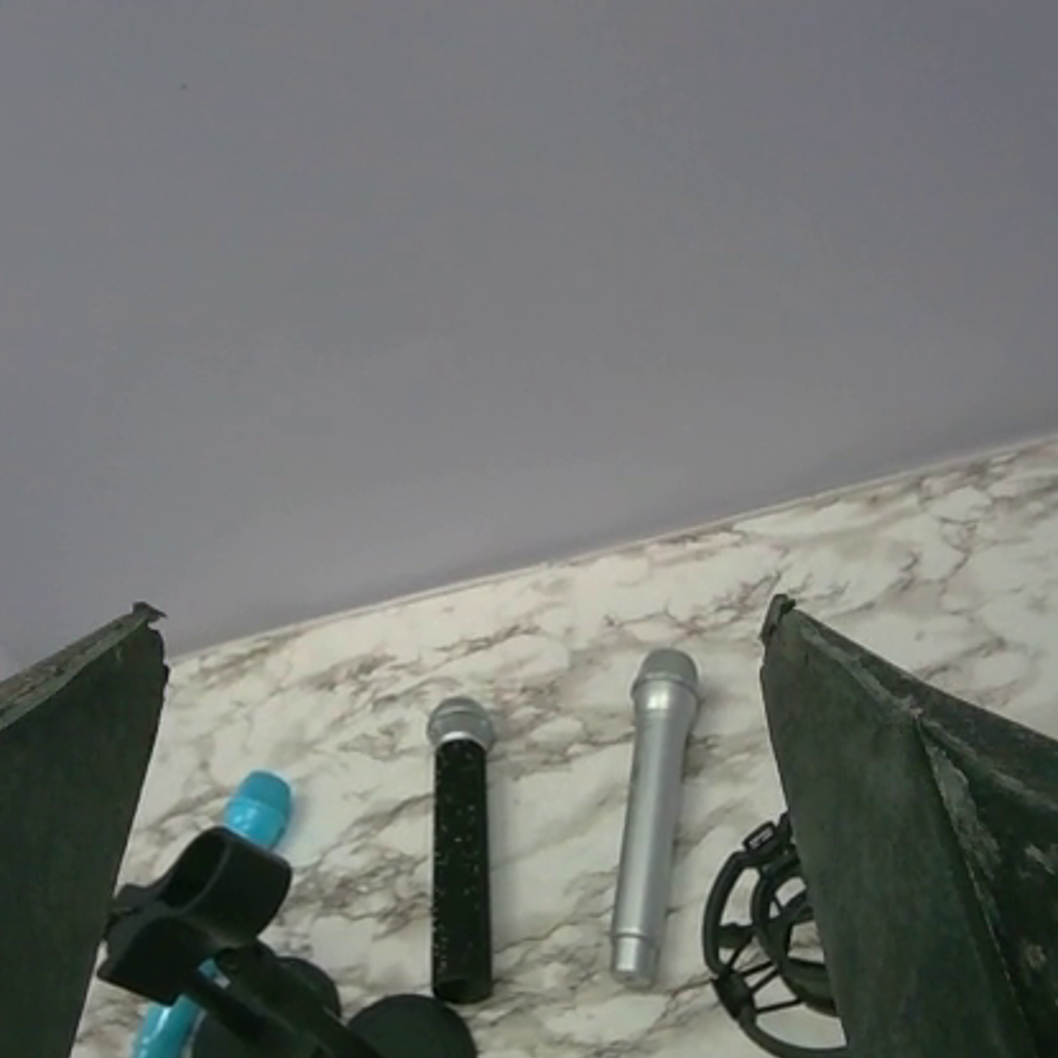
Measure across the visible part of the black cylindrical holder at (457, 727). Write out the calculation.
True size ≈ 22.0 cm
Edge pixels: (460, 699), (460, 1003)
Apparent size = 1003 − 699 = 304 px
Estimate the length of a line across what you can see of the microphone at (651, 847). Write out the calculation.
True size ≈ 23.0 cm
Edge pixels: (639, 988), (669, 650)
Apparent size = √((669 − 639)² + (988 − 650)²) = 339 px
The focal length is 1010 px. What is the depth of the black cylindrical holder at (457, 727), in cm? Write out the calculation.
Depth = focal length × true size ÷ apparent size = 1010 × 22.0 ÷ 304 = 73.1 cm
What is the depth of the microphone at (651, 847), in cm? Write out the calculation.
Depth = focal length × true size ÷ apparent size = 1010 × 23.0 ÷ 339 = 68.5 cm
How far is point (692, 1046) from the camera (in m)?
0.556
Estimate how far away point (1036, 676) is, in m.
0.635
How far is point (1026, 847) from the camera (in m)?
0.075
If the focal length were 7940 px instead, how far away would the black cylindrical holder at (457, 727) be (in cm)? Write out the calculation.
Depth = focal length × true size ÷ apparent size = 7940 × 22.0 ÷ 304 = 574.6 cm
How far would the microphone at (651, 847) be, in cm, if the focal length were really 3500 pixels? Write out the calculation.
Depth = focal length × true size ÷ apparent size = 3500 × 23.0 ÷ 339 = 237.5 cm
